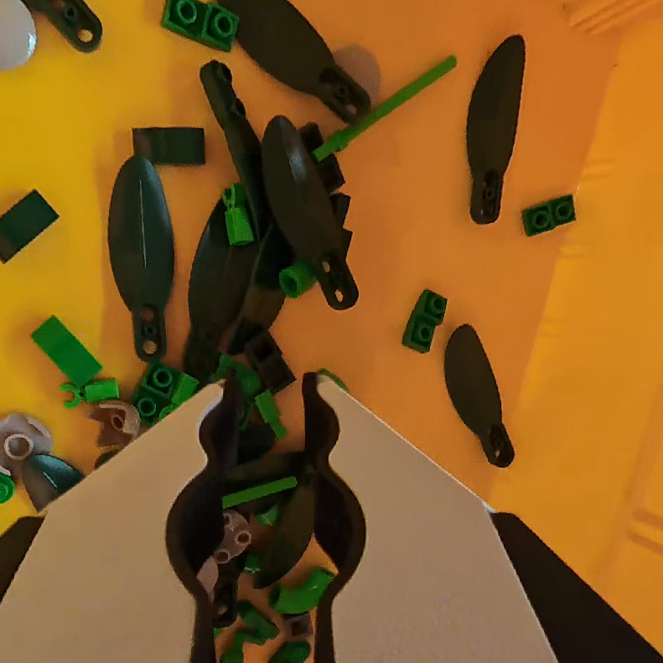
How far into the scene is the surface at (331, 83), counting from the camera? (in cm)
18.1 cm

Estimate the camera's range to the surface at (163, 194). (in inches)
6.6 in

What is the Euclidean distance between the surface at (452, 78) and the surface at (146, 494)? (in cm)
14.9 cm

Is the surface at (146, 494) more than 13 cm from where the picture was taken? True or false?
false

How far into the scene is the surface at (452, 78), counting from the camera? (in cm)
20.0 cm

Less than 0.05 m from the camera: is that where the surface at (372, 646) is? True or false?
false

